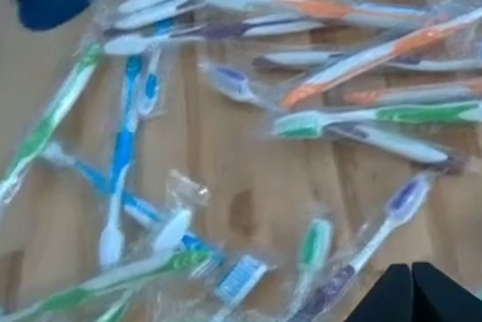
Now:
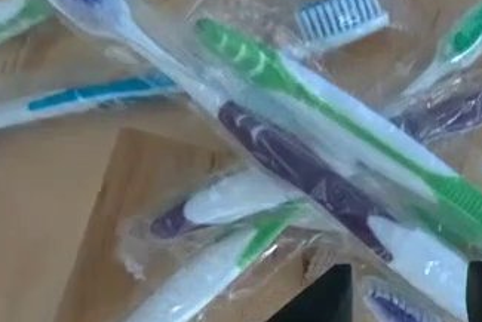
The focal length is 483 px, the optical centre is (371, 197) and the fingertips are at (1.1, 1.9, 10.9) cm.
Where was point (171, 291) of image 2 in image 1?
out of view
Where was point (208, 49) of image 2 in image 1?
out of view
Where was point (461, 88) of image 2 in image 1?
[321, 280]
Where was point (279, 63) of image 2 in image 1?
out of view
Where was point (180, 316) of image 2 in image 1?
out of view
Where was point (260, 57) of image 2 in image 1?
out of view
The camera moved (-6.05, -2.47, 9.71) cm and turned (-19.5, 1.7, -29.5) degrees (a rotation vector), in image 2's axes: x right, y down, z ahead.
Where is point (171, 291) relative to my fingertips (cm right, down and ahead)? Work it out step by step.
In image 1: out of view, so can't triangulate
Estimated depth ≈ 14.2 cm
Right of the camera = (x - centre x) × depth / focal length = (171 - 371) × 14.2 / 483 = -5.9 cm
Down from the camera = (y - centre y) × depth / focal length = (291 - 197) × 14.2 / 483 = 2.8 cm
From the fingertips = (right, down, depth) - fingertips = (-5.9, 2.8, 14.2) - (1.1, 1.9, 10.9) = (-7.0, 0.9, 3.3) cm
Would closing now pinch that exact spot? no
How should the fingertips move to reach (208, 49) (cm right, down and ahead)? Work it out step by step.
In image 1: out of view, so can't triangulate
Estimated depth ≈ 12.9 cm
Right of the camera = (x - centre x) × depth / focal length = (208 - 371) × 12.9 / 483 = -4.4 cm
Down from the camera = (y - centre y) × depth / focal length = (49 - 197) × 12.9 / 483 = -4.0 cm
From the fingertips = (right, down, depth) - fingertips = (-4.4, -4.0, 12.9) - (1.1, 1.9, 10.9) = (-5.5, -5.9, 2.0) cm
Would closing now pinch that exact spot? no
